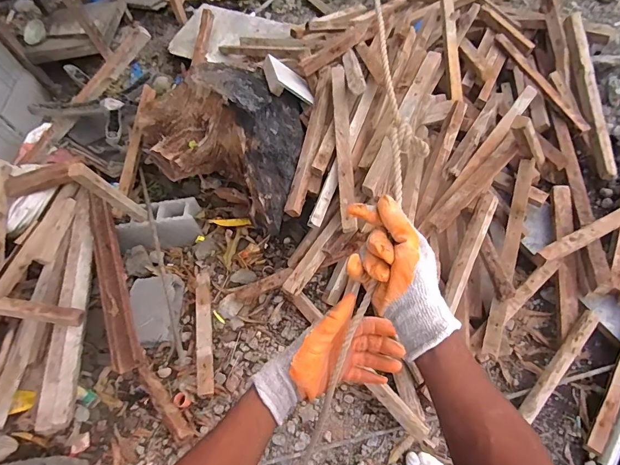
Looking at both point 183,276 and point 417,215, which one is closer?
point 417,215

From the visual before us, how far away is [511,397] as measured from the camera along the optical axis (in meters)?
1.166

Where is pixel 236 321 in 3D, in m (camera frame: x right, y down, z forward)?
(-0.282, 0.358, 1.511)

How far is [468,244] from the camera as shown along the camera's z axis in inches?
49.67

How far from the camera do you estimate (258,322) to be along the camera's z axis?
1.508 metres

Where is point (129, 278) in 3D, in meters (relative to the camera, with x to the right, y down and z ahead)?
(-0.753, 0.199, 1.662)

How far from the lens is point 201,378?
1366mm

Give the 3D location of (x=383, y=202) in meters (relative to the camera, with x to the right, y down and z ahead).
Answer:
(0.087, -0.033, 0.435)

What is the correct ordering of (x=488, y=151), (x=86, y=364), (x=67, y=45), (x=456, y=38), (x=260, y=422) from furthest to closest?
(x=67, y=45), (x=456, y=38), (x=86, y=364), (x=488, y=151), (x=260, y=422)

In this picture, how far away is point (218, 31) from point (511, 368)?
2.444 meters

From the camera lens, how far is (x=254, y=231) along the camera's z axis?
1.708 m

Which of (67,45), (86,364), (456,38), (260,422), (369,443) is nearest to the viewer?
(260,422)

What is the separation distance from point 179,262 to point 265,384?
1400mm

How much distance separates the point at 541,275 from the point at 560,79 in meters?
0.951

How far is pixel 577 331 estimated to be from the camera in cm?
113.8

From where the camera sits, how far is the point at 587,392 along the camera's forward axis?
3.697 feet

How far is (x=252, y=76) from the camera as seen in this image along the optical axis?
1.630 meters

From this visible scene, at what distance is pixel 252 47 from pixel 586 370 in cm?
213.8

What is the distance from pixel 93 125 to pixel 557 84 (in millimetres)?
2125

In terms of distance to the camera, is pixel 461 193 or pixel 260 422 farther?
pixel 461 193

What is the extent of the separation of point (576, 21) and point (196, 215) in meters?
1.886

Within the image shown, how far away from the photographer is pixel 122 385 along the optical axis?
4.889 ft

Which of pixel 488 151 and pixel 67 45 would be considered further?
pixel 67 45
